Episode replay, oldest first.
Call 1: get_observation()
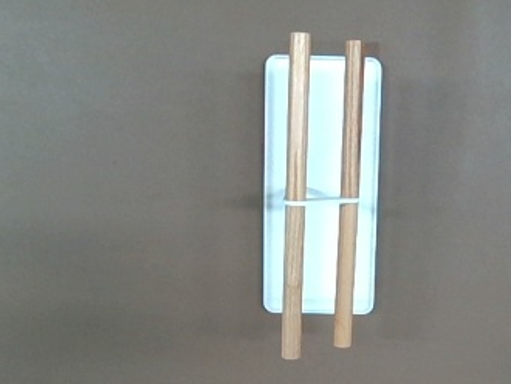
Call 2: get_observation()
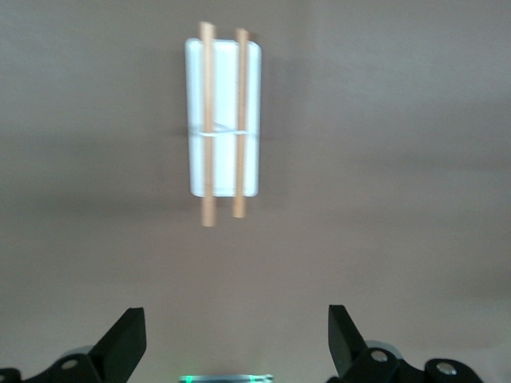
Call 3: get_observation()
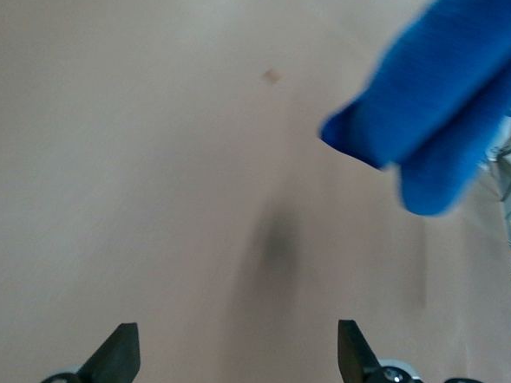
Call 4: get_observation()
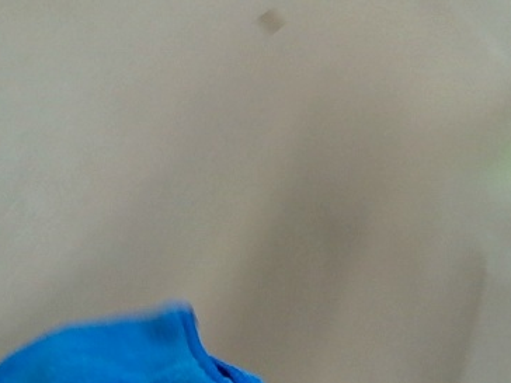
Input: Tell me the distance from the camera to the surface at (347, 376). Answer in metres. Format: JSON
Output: {"result_m": 0.543}
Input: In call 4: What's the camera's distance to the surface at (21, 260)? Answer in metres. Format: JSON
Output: {"result_m": 0.412}
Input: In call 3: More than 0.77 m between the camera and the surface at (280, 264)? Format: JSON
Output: {"result": false}
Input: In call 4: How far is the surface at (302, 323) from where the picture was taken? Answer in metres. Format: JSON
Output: {"result_m": 0.534}
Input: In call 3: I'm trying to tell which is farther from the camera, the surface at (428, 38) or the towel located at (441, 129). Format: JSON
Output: {"result": "towel located at (441, 129)"}
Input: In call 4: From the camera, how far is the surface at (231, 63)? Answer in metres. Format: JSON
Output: {"result_m": 0.586}
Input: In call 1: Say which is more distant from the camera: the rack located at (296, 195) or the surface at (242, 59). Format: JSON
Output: {"result": "surface at (242, 59)"}
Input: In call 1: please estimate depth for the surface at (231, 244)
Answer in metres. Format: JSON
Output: {"result_m": 0.578}
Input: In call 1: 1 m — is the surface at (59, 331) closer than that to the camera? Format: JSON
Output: {"result": true}
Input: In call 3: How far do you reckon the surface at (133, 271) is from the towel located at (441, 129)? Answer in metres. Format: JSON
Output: {"result_m": 0.314}
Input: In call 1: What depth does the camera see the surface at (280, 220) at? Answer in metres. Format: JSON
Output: {"result_m": 0.567}
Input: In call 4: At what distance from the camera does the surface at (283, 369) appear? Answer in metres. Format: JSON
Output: {"result_m": 0.506}
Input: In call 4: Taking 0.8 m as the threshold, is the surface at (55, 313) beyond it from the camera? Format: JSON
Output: {"result": false}
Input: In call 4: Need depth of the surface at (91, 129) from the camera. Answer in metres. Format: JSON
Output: {"result_m": 0.478}
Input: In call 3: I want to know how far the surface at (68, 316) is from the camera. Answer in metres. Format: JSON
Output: {"result_m": 0.298}
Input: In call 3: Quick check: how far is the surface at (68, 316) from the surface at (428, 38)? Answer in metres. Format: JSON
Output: {"result_m": 0.367}
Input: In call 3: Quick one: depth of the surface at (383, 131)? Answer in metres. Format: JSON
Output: {"result_m": 0.275}
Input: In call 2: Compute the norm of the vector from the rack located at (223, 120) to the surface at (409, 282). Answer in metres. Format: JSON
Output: {"result_m": 0.492}
